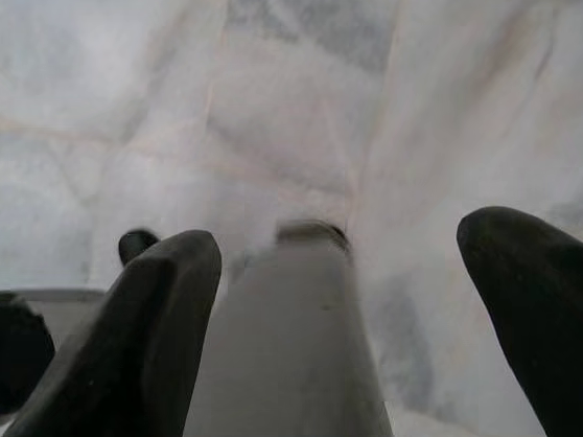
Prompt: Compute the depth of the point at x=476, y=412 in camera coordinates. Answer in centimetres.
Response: About 65.3 cm

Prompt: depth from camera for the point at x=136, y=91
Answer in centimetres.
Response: About 63.2 cm

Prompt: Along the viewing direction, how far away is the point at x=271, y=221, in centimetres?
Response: About 64.0 cm

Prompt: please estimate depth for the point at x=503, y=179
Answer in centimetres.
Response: About 61.1 cm

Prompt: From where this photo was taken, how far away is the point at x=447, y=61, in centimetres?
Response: About 60.0 cm

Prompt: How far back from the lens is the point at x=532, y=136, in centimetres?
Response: About 60.5 cm

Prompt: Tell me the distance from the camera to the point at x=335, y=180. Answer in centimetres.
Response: About 62.6 cm

